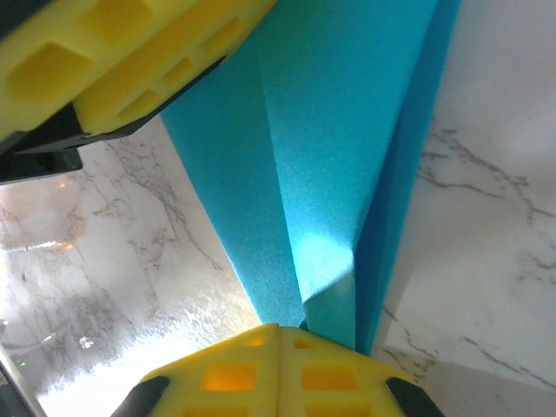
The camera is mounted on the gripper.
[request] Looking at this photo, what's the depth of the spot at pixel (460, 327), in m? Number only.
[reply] 0.066
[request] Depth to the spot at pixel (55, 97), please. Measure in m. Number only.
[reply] 0.047
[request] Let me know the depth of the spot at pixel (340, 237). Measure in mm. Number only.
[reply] 79
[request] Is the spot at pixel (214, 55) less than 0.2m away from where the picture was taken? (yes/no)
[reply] yes
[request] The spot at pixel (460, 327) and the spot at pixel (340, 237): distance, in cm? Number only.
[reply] 3.0
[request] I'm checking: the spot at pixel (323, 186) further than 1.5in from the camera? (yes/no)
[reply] yes
